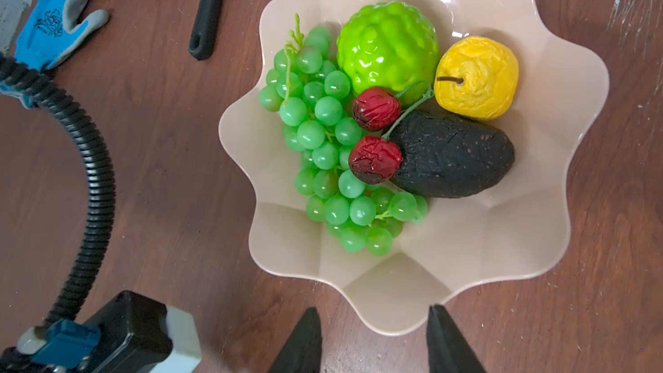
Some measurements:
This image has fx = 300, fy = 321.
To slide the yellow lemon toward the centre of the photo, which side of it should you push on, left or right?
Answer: Right
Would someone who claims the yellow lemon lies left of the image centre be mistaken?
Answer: Yes
